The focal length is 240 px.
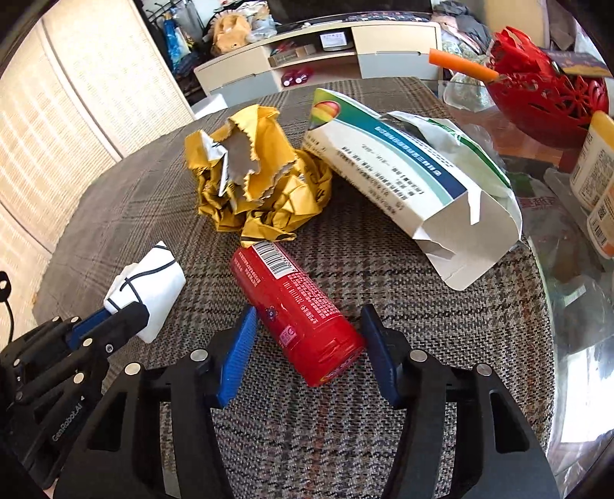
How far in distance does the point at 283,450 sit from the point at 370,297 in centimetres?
10.1

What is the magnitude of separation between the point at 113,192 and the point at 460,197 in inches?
22.31

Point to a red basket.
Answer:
(545, 100)

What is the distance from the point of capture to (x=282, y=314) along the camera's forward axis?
10.9 cm

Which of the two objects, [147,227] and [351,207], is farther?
[147,227]

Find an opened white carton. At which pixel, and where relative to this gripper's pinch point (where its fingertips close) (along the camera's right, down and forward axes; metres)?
(407,177), offset (0.043, -0.070, -0.035)

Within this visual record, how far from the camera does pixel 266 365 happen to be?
0.124 meters

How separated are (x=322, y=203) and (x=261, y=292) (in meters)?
0.061

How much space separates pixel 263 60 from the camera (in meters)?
1.016

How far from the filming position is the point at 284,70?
1181 millimetres

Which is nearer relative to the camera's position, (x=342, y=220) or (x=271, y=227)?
(x=271, y=227)

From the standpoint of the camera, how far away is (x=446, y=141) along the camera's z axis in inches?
4.22

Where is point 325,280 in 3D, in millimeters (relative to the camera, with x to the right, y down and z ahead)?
(11, 17, 143)

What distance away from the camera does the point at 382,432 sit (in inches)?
3.47

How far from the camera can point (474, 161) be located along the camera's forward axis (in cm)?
10.3

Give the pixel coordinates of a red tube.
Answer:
(296, 311)

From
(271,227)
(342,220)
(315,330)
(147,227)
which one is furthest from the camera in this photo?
(147,227)

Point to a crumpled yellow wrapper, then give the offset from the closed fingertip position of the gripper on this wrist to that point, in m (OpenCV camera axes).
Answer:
(257, 184), offset (-0.026, -0.071, -0.013)

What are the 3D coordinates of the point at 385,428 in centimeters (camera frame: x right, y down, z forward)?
(3.9, 8.8, 8.9)

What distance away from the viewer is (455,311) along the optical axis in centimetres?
11.0
